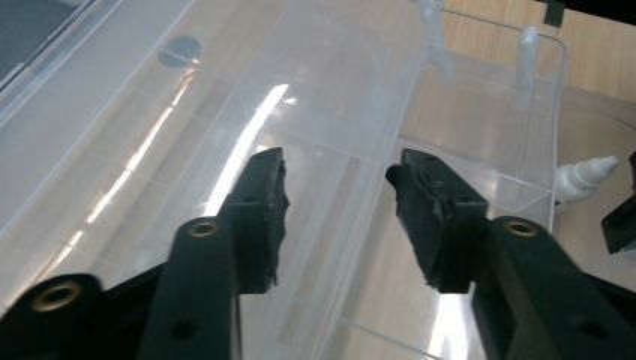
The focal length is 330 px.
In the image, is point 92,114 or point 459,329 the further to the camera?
point 92,114

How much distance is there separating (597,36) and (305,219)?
1.366 ft

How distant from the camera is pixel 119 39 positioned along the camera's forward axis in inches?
14.83

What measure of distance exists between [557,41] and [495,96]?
12.5 centimetres

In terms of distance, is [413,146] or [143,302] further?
[413,146]

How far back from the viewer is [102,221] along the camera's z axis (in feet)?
0.942

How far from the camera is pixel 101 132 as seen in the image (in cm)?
32.4

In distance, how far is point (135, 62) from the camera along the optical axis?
36.3cm

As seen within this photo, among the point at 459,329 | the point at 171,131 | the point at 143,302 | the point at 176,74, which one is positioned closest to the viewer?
the point at 143,302

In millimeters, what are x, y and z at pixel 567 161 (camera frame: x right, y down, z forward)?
(247, -18, 317)

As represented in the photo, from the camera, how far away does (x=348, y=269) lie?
0.272 meters

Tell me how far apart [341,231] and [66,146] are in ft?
0.923

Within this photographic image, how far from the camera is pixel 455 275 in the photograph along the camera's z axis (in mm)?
84

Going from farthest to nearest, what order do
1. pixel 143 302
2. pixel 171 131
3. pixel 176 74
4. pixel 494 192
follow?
pixel 176 74 > pixel 171 131 > pixel 494 192 > pixel 143 302

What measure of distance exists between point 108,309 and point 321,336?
0.218m

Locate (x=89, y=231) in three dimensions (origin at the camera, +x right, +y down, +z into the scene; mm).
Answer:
(-199, 46, 283)

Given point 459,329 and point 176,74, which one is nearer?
point 459,329

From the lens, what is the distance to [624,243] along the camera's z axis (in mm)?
209

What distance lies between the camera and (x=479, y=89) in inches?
13.87

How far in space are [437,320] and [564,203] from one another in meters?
0.137

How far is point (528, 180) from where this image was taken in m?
0.308

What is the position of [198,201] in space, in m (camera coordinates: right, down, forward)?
(-0.107, 0.020, 0.295)

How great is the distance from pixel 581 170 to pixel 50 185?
1.466 feet
